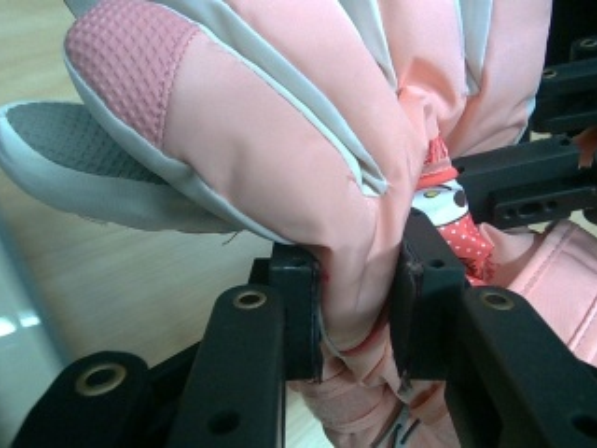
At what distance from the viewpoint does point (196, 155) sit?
7.2 cm

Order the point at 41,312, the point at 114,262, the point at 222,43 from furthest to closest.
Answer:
1. the point at 114,262
2. the point at 41,312
3. the point at 222,43

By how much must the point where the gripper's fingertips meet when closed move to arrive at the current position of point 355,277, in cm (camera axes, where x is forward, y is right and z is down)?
(-2.9, -0.2, 0.3)

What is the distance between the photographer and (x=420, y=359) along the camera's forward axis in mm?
79

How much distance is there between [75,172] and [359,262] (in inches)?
2.32

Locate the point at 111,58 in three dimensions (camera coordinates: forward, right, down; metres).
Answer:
(0.066, -0.030, -0.027)

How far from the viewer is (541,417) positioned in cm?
4.6

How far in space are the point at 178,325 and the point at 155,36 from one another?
0.205 m

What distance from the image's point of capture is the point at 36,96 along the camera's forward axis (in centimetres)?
28.4

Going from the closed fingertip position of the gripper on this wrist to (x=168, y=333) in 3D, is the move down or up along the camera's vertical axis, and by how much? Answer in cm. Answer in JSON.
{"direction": "down", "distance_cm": 5.7}

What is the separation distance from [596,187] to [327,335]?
0.285 ft

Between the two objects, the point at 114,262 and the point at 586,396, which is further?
the point at 114,262

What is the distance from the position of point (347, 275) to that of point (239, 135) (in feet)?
0.115

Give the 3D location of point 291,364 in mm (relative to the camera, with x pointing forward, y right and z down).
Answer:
(85, -1, 30)

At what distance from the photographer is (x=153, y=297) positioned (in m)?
0.247

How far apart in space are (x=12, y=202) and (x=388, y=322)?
251mm

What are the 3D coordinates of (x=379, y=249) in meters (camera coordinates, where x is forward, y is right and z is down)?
(0.084, 0.017, 0.005)

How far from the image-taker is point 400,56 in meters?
0.085

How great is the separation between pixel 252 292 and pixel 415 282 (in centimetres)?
3.0

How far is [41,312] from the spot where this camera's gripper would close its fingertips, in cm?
19.4

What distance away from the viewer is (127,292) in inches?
9.61

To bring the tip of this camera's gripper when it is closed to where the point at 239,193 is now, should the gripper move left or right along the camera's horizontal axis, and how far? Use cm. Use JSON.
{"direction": "left", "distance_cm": 2.4}

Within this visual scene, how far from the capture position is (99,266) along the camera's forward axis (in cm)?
24.6

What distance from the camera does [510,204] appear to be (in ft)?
0.314

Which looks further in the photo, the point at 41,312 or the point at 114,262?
the point at 114,262

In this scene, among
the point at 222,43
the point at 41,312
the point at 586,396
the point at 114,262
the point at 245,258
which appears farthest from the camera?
the point at 245,258

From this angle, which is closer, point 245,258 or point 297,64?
point 297,64
